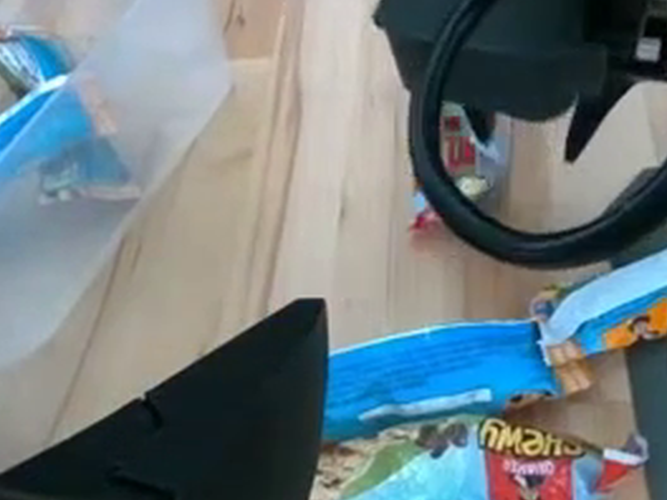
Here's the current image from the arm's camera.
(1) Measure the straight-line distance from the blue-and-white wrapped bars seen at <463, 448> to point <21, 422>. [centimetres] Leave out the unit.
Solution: 17.2
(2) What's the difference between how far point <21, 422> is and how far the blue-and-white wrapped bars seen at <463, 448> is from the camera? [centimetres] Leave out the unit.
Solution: 6.8
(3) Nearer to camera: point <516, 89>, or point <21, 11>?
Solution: point <516, 89>
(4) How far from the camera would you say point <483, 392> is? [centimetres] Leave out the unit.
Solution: 26.6
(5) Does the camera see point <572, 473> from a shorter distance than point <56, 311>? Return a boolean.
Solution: true
